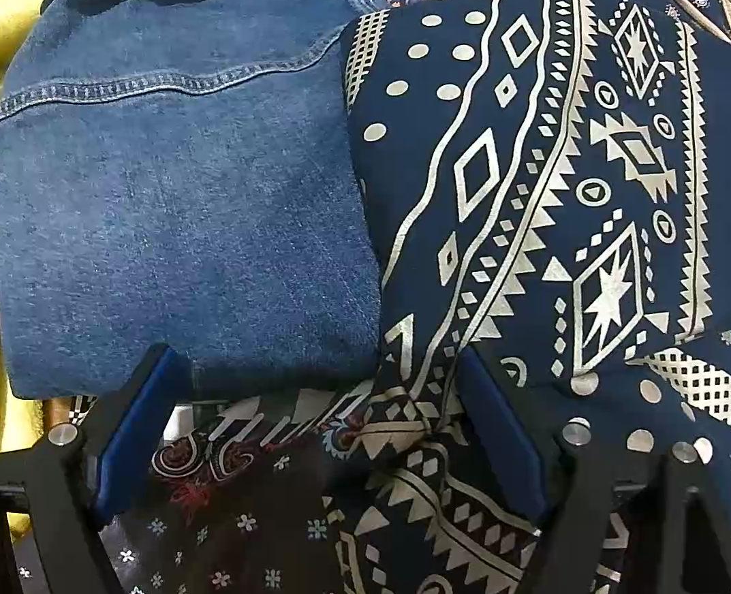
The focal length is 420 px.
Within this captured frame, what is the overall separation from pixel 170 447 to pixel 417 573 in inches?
3.78

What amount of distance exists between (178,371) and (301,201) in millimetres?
73

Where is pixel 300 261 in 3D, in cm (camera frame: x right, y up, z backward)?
(-2.1, 1.1, -13.4)

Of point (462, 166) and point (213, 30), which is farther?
point (213, 30)

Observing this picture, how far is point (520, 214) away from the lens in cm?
11.2

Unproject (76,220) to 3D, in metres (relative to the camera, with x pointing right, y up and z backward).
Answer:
(-0.109, 0.026, -0.129)

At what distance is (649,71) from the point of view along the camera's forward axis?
0.403ft

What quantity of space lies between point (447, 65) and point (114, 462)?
0.490ft

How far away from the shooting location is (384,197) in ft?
0.414

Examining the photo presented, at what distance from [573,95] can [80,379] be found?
0.648 feet

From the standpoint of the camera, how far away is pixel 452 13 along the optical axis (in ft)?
0.438

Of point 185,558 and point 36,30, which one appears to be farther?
point 36,30

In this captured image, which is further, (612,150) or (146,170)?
(146,170)

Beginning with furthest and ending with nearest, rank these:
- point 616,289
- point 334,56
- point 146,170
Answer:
point 334,56, point 146,170, point 616,289

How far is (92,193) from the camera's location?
134 mm

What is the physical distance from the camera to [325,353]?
0.421 feet

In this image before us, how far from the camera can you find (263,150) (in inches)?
6.17

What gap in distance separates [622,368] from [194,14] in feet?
0.853

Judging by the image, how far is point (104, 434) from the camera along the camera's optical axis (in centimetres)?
6.9

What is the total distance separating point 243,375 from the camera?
0.129m

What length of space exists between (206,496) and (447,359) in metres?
0.089

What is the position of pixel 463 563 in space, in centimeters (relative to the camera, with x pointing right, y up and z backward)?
(2.6, -6.6, -8.6)

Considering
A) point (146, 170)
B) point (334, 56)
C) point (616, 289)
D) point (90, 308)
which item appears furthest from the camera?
point (334, 56)
